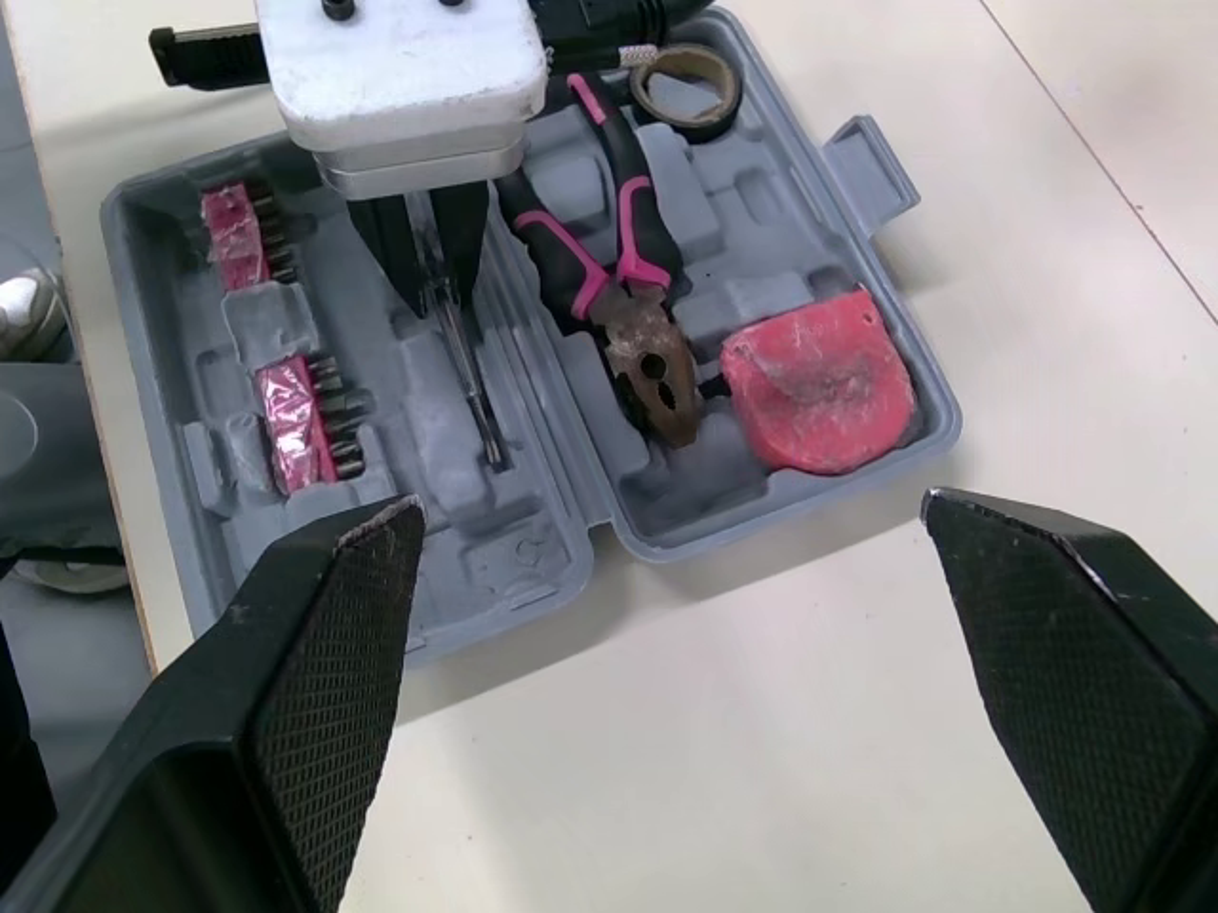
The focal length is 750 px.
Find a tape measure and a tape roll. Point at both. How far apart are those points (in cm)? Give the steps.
Tape measure: pixel (821, 381), depth: about 24.1 cm
Tape roll: pixel (689, 86), depth: about 29.3 cm
Difference across the image: about 12.7 cm
Depth difference = 29.3 - 24.1 = 5.2 cm
Total distance = sqrt(difference across the image^2 + depth difference^2) = sqrt(12.7^2 + 5.2^2) = 13.7 cm
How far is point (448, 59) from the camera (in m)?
0.139
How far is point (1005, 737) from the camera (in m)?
0.084
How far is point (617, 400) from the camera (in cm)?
24.7
